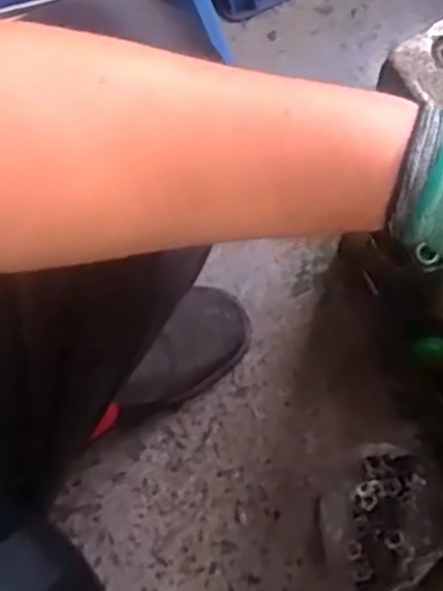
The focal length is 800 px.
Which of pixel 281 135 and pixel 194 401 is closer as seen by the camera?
pixel 281 135

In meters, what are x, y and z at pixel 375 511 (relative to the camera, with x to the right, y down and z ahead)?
(0.145, 0.198, 0.777)

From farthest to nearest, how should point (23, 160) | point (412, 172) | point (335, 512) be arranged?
point (335, 512)
point (23, 160)
point (412, 172)

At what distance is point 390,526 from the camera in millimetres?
772

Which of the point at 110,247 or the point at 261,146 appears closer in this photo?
the point at 261,146

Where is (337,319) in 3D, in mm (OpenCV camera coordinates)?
(119, 24, 826)

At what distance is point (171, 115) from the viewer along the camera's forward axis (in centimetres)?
30.2

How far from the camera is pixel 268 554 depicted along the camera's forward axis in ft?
2.638

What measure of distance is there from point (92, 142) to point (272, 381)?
550mm

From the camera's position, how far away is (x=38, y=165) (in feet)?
1.042

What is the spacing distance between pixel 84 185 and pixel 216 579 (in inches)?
22.63

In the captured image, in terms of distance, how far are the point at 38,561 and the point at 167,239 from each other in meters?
0.183

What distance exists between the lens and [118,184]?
0.319 metres

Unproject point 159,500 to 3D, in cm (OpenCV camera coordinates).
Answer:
(-5.6, 19.1, 82.4)

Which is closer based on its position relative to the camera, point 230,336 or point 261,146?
point 261,146

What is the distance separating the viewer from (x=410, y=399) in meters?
0.811

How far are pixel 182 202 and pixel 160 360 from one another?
479 millimetres

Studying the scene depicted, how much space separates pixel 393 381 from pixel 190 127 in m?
0.566

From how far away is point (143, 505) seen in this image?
82.4 centimetres

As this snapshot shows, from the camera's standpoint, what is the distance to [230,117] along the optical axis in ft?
0.976

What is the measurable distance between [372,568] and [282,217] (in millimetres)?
529

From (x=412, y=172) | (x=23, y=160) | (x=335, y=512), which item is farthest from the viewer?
(x=335, y=512)

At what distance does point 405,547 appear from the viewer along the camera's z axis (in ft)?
2.488
